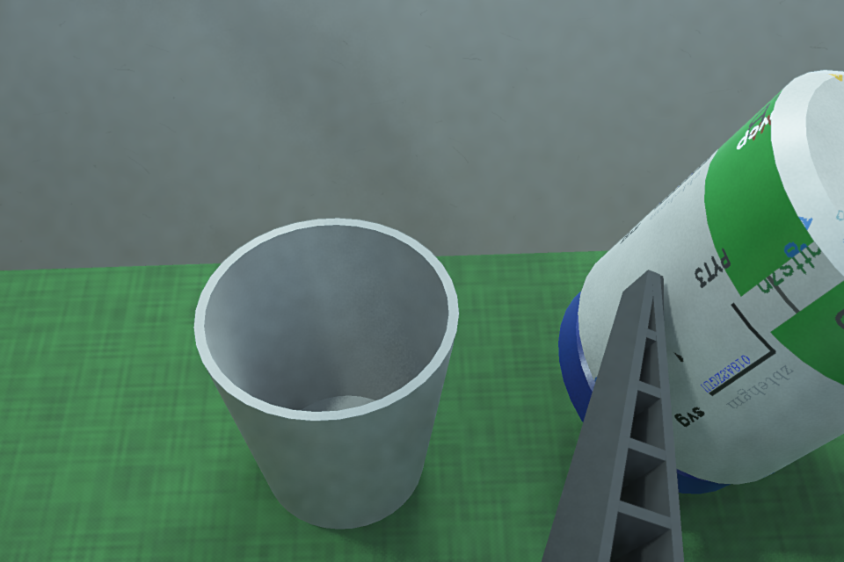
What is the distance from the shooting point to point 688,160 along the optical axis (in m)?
0.779

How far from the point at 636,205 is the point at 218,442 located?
0.467 metres

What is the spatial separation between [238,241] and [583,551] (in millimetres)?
594

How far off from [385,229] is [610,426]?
11.7 centimetres

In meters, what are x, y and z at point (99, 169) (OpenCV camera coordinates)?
(-0.216, -0.074, 0.771)

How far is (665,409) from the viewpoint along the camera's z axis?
0.291 m

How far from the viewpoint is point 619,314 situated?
323 millimetres

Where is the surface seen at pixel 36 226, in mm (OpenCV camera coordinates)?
(-271, -38, 809)

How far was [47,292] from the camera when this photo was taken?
1.530ft

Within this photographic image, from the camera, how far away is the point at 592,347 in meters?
0.354

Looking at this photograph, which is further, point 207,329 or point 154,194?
point 154,194

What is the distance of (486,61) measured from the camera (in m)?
0.713

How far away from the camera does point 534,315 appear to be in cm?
45.4

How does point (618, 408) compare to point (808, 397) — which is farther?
point (808, 397)

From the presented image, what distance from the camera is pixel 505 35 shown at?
699mm

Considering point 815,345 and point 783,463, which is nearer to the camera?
point 815,345

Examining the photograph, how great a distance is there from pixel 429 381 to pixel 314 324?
0.077 m

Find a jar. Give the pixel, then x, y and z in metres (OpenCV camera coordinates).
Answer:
(740, 294), at (0.084, 0.004, 0.303)
